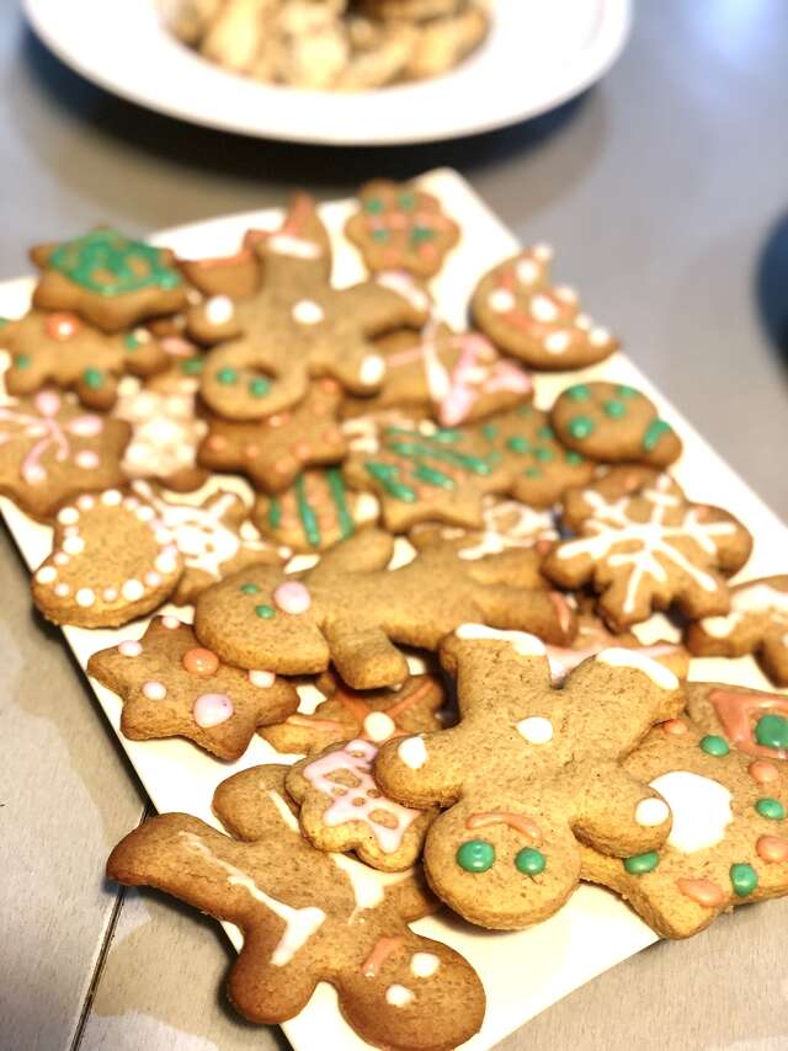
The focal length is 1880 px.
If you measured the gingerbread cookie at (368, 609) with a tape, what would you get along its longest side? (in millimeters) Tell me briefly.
The actual length of the gingerbread cookie at (368, 609) is close to 100 mm.
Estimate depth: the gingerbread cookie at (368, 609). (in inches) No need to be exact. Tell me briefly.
Measured from the camera, the gingerbread cookie at (368, 609) is 20 in away.
